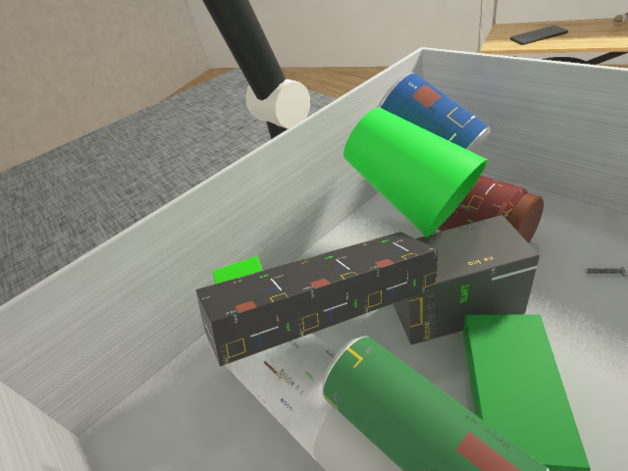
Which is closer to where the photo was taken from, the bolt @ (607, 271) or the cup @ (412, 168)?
The cup
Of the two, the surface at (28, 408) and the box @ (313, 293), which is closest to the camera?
The box @ (313, 293)
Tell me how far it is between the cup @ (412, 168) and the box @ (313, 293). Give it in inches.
~6.1 inches
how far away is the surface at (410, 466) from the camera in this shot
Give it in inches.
~9.2 inches
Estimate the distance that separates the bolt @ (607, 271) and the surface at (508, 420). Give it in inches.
~8.8 inches
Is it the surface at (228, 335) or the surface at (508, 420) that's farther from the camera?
The surface at (508, 420)
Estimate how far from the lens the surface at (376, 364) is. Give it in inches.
~10.3 inches
